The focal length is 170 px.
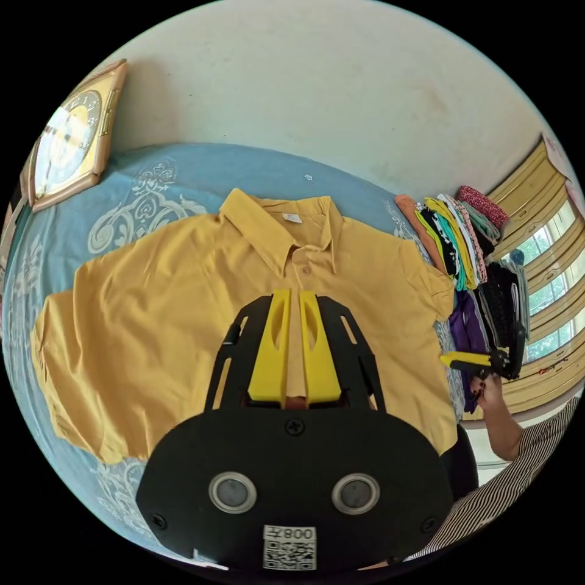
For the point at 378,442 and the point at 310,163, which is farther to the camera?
the point at 310,163

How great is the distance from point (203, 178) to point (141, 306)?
25.2cm

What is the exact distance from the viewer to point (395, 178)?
1.760ft

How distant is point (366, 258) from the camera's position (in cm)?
31.1

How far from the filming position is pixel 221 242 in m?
0.210

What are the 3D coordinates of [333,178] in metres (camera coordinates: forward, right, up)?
(0.406, 0.110, 0.334)

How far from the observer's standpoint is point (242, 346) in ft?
0.260

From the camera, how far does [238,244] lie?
21.9 centimetres

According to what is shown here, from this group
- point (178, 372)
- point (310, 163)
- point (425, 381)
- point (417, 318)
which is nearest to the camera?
point (178, 372)

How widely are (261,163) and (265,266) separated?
0.937 ft

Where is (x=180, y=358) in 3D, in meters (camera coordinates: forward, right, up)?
(0.150, -0.119, -0.063)

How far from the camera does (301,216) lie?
0.292 metres

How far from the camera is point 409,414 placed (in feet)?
0.725

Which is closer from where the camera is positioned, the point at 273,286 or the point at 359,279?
the point at 273,286

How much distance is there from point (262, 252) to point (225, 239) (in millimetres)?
55

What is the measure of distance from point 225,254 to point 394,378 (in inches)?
12.58

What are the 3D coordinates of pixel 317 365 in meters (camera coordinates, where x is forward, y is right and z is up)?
(0.072, 0.010, -0.030)

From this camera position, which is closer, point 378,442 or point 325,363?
point 378,442

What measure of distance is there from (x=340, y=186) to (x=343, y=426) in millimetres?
512

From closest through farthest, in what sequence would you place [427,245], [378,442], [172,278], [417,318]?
[378,442] → [172,278] → [417,318] → [427,245]

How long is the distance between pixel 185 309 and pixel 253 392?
0.153 meters

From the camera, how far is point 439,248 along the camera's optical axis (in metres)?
0.452

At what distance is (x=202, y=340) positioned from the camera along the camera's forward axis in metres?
0.166
